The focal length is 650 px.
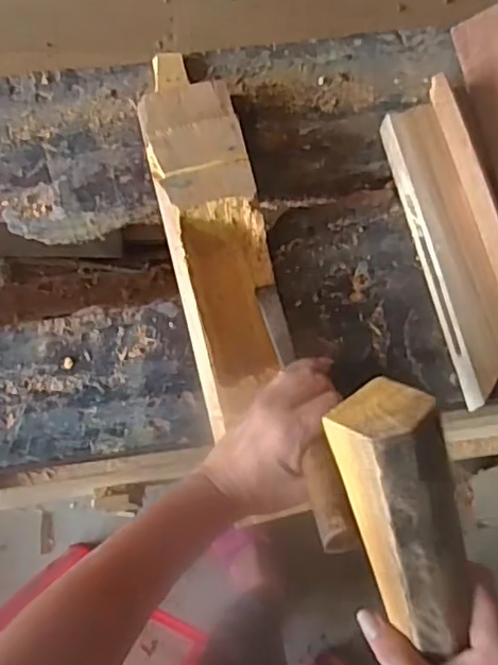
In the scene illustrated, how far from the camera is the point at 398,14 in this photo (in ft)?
3.540

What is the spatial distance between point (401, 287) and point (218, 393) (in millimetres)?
206

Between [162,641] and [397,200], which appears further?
[162,641]

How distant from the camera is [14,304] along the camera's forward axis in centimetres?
79.9

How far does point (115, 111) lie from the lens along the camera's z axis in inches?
25.93

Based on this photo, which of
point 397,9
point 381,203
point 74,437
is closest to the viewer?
point 74,437

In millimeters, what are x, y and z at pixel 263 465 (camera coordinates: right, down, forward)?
(10, 92, 452)

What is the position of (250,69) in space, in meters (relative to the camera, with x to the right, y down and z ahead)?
(0.001, -0.271, 0.672)

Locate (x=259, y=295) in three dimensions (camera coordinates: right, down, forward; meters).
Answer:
(0.009, -0.033, 0.584)

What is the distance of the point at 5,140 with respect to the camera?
2.132 feet

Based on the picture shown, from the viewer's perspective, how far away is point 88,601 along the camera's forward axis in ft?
1.249

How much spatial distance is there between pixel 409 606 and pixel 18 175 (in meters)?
0.520

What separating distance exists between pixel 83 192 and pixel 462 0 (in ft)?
2.555

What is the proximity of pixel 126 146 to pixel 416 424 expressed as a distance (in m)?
0.449

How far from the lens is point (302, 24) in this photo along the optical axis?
1.059 metres

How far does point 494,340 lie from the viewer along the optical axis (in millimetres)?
563

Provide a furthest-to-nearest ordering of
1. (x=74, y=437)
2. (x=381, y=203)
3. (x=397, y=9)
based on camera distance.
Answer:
(x=397, y=9)
(x=381, y=203)
(x=74, y=437)

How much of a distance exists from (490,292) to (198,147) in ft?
0.955

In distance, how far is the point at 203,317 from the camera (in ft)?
1.841

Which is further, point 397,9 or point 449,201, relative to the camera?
point 397,9

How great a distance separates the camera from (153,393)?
1.923ft

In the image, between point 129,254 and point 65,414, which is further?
point 129,254

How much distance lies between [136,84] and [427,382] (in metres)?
0.414
